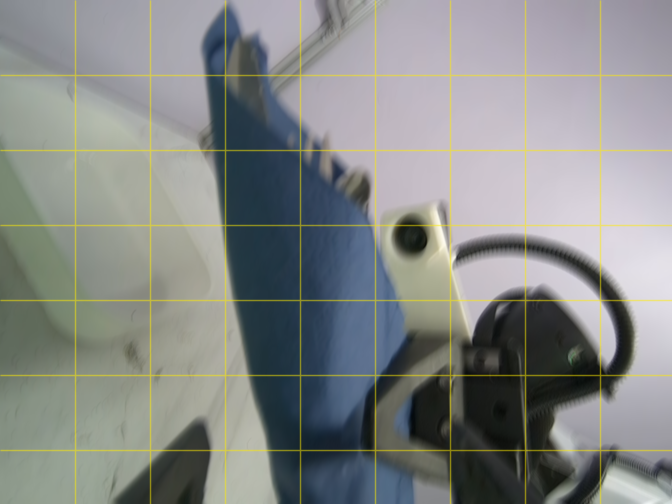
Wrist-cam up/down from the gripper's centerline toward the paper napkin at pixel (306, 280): up
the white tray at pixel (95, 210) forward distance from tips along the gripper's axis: 29.5 cm
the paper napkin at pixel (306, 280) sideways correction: 0.5 cm to the left
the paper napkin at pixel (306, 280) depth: 6.9 cm
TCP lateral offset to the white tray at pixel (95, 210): 27.8 cm to the left
